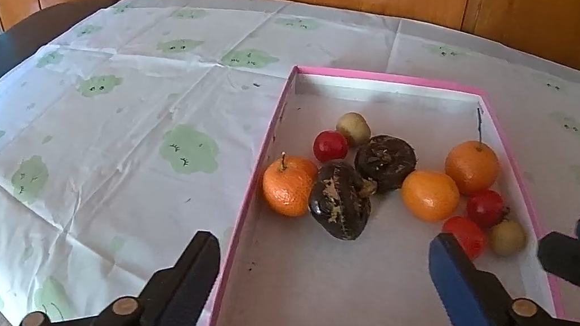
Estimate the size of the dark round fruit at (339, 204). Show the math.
Real size ≈ 4.0 cm
Edges: (330, 233), (352, 168)
Apparent size = √((352 - 330)² + (233 - 168)²) = 69 px
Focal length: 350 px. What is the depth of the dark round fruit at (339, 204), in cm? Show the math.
Distance = focal length · real size / apparent size = 350 · 4.0 / 69 = 20.3 cm
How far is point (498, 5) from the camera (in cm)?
47.6
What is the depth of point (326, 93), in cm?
33.0
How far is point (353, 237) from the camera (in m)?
0.200
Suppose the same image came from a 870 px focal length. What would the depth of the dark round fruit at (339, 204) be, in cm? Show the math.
Distance = focal length · real size / apparent size = 870 · 4.0 / 69 = 50.4 cm
